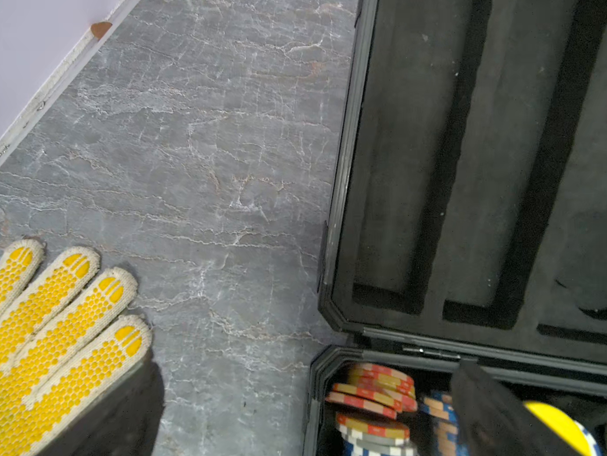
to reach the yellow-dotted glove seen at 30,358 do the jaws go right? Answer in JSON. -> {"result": false}
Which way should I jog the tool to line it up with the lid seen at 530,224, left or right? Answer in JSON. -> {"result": "right"}
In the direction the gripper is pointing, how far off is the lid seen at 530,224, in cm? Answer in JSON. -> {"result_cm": 7.5}
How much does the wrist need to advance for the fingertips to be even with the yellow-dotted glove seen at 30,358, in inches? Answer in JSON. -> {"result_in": 2.8}
